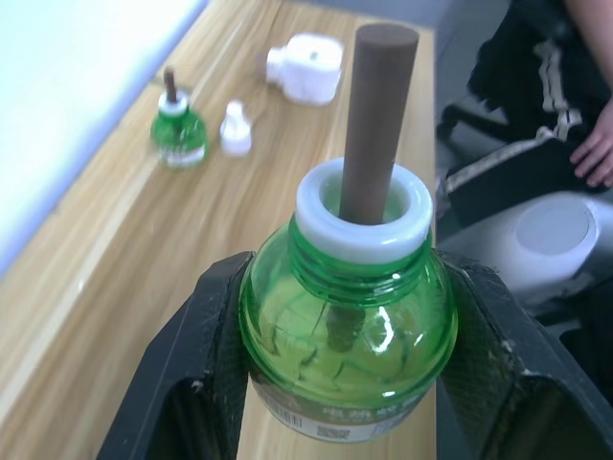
**Is the green liquid bottle at (x=348, y=313)'s center x pixel coordinate greater than the small white cap at (x=235, y=131)'s?**
yes

**Reading this photo right to left, which comes first, the green liquid bottle at (x=348, y=313) or the small white cap at (x=235, y=131)?**
the green liquid bottle

**Is it correct to say that the small white cap at (x=235, y=131) sits nearer to the camera than the green liquid bottle at (x=348, y=313)?**
no

